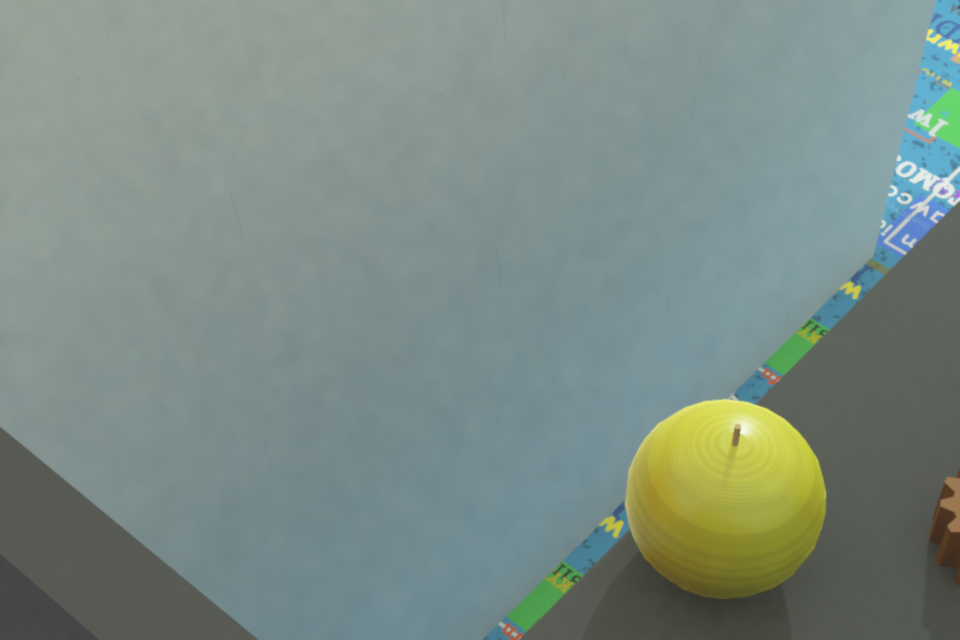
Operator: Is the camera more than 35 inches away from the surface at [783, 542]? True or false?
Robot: false
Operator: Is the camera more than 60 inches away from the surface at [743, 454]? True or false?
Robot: false
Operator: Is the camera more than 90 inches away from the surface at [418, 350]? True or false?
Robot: false
